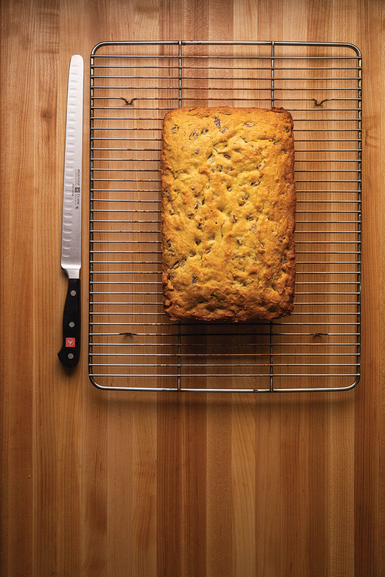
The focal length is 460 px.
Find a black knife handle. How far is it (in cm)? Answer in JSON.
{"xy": [71, 325], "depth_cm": 56.5}
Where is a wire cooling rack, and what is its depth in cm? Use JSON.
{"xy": [138, 217], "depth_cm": 56.9}
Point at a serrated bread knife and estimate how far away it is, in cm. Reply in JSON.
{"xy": [71, 213], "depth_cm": 56.4}
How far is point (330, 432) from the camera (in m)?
0.58
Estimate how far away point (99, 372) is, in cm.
57.3
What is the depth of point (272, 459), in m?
0.58
